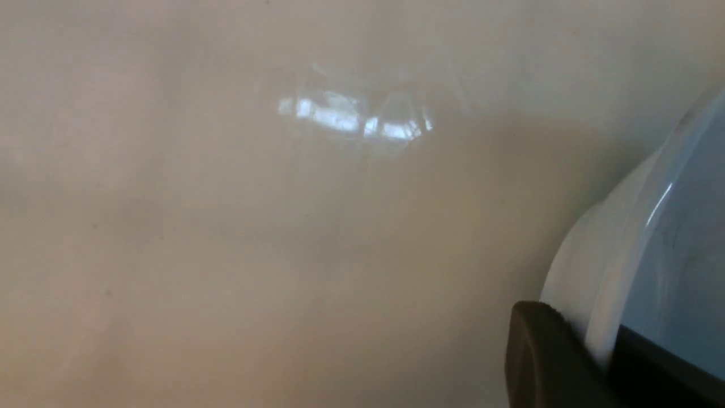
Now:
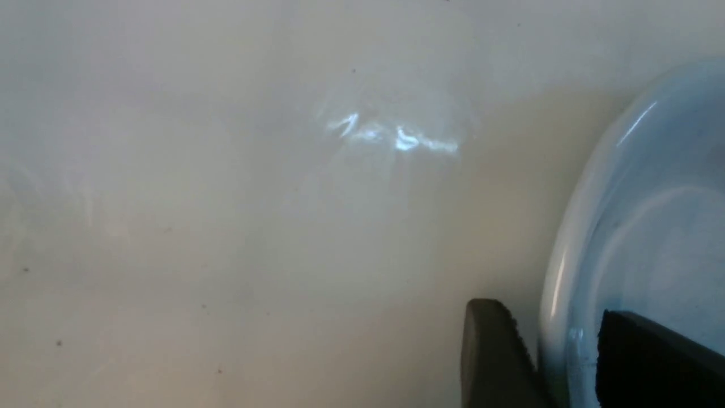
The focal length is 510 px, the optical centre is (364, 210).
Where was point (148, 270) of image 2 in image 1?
[63, 186]
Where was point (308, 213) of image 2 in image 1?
[226, 144]
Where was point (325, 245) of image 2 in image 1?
[242, 175]
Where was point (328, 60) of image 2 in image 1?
out of view
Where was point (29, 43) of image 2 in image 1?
out of view
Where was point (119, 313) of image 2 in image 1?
[32, 226]
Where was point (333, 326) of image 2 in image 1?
[246, 253]
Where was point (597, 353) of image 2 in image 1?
on the gripper
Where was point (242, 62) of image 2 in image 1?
out of view
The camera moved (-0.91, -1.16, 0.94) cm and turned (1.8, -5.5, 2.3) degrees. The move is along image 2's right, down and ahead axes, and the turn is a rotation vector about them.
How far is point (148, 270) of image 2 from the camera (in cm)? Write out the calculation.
In image 1: (63, 186)
Lens distortion: small
Without the rotation = (63, 186) rotated by (-1.8, 5.5, -2.3) degrees = (125, 213)
Parallax in y = 213 - 270 = -57 px
Pixels from centre = 213 - 210 = 3 px
Depth = (focal length * move down - pixels from centre * move ahead) / parallax = (510 * (-1.16) - 3 * 0.94) / (-57) = (-591.6 - 2.82) / (-57) = -594.42 / (-57) = 10.4 cm
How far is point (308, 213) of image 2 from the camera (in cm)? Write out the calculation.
In image 1: (226, 144)
Lens distortion: small
Without the rotation = (226, 144) rotated by (-1.8, 5.5, -2.3) degrees = (276, 166)
Parallax in y = 166 - 213 = -47 px
Pixels from centre = 166 - 210 = -44 px
Depth = (focal length * move down - pixels from centre * move ahead) / parallax = (510 * (-1.16) - (-44) * 0.94) / (-47) = (-591.6 - (-41.36)) / (-47) = -550.24 / (-47) = 11.7 cm
